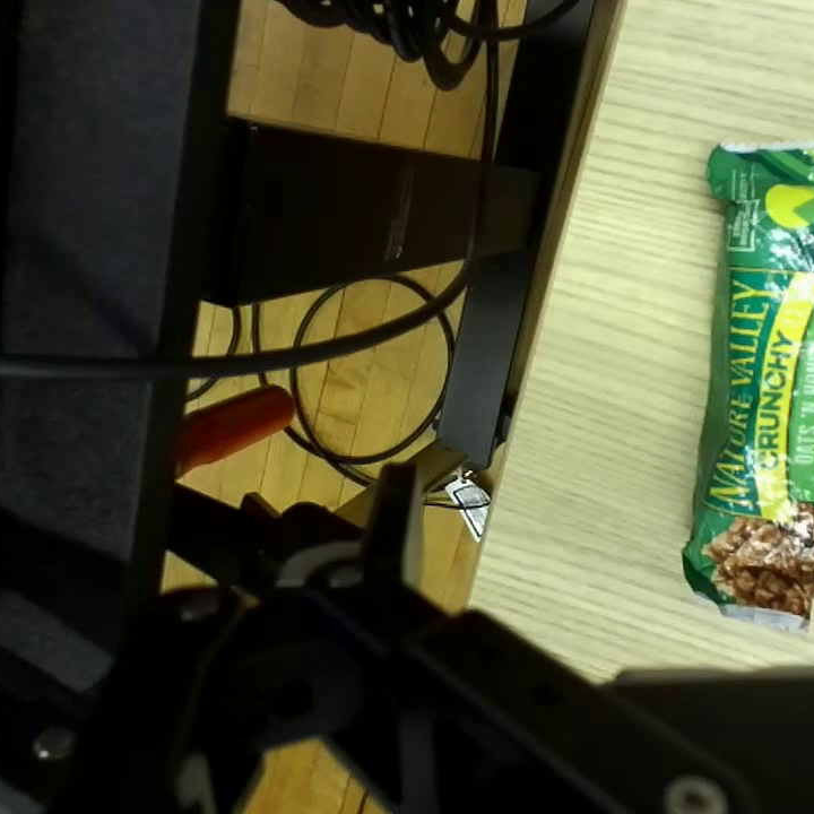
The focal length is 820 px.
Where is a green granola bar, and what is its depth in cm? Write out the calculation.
Position in the image: (811, 196)
Opposite edges: (778, 626), (809, 147)
Size in the image = sqrt((809 - 778)**2 + (626 - 147)**2) = 480 px
Real size ~ 13.0 cm
Depth = focal length * real size / size in the image = 820 * 13.0 / 480 = 22.2 cm
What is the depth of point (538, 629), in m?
0.275
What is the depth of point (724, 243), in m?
0.217
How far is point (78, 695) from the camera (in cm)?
18.6
